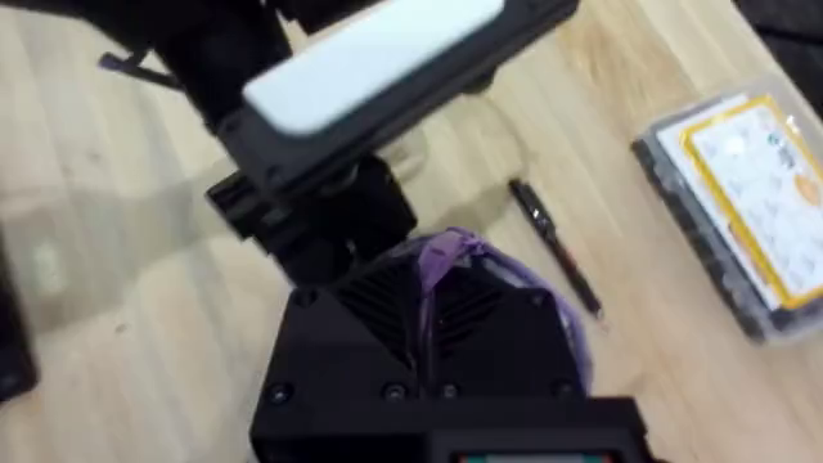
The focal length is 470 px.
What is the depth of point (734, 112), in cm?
38.9
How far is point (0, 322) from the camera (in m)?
0.358
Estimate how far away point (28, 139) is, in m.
0.407
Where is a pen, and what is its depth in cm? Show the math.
Pixel: (530, 203)
Edge pixels: (514, 179), (602, 315)
Size in pixels = sqrt((602 - 514)**2 + (315 - 179)**2) = 162 px
Physical size ~ 13.1 cm
Depth = focal length * physical size / size in pixels = 470 * 13.1 / 162 = 38.0 cm
